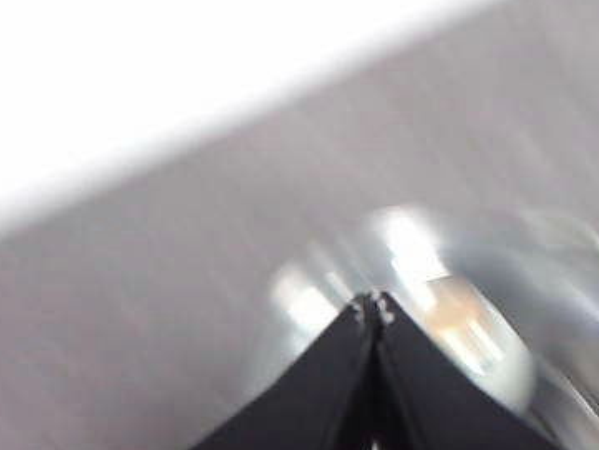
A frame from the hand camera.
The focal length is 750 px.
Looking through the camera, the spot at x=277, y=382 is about 9.8 centimetres away.
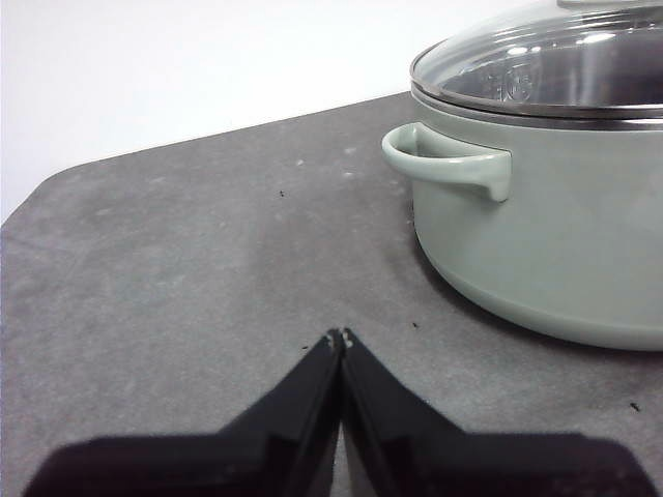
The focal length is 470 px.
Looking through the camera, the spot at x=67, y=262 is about 46.4 centimetres away.
